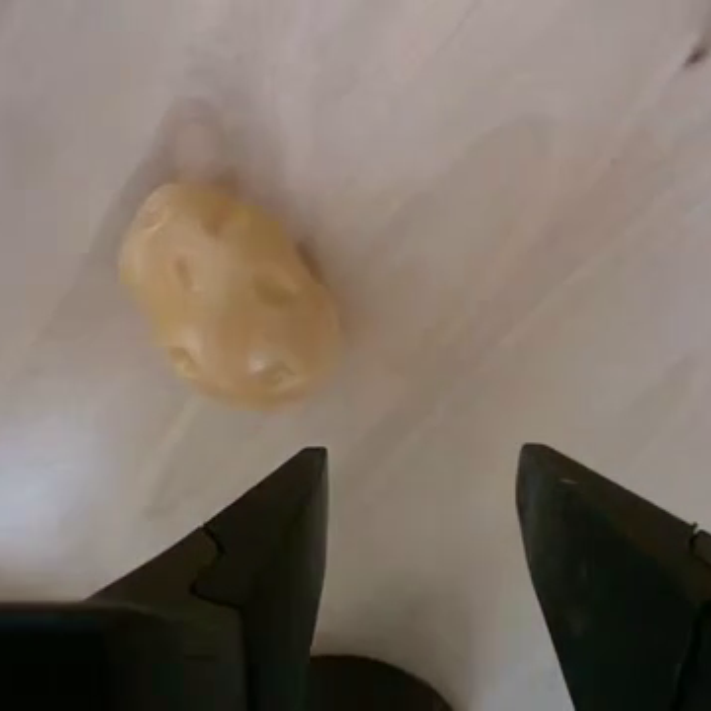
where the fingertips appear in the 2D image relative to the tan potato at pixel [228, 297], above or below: below
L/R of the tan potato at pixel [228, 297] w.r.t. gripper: left
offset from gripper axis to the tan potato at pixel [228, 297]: left by 0.036 m / up by 0.021 m
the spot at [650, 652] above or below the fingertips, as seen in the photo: below
